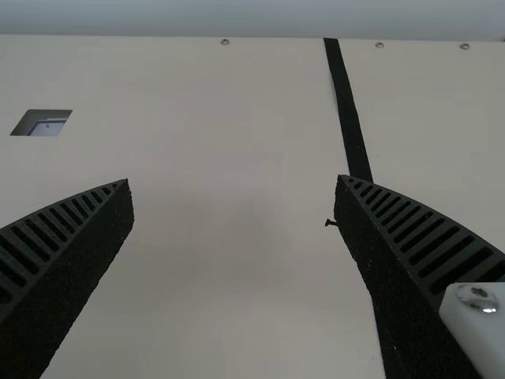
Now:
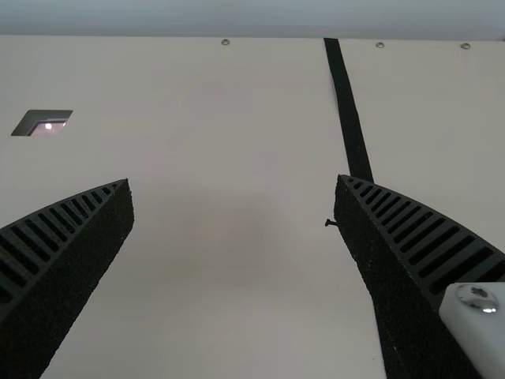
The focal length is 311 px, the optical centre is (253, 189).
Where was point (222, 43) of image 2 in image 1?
[222, 42]
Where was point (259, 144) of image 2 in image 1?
[259, 145]
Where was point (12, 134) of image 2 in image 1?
[11, 134]
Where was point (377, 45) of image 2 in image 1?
[377, 45]
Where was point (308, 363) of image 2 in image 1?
[308, 363]
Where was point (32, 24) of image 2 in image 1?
[31, 24]
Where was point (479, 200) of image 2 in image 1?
[478, 200]
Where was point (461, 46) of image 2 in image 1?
[461, 46]
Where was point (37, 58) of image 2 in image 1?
[36, 57]
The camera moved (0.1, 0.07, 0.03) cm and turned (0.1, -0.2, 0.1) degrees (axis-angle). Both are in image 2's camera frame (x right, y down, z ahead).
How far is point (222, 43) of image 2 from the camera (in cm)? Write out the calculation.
In image 1: (222, 42)
Lens distortion: small
Without the rotation = (222, 42) rotated by (-0.1, 0.2, -0.1) degrees = (223, 43)
Shift in x = 223 - 222 = 1 px, too small to triangulate
Depth by eye ~ 51.3 cm
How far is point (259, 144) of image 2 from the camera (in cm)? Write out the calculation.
In image 1: (259, 145)
Lens distortion: small
Without the rotation = (259, 145) rotated by (-0.1, 0.2, -0.1) degrees = (260, 146)
Shift in y = 146 - 144 = 2 px, too small to triangulate
Depth by eye ~ 37.1 cm
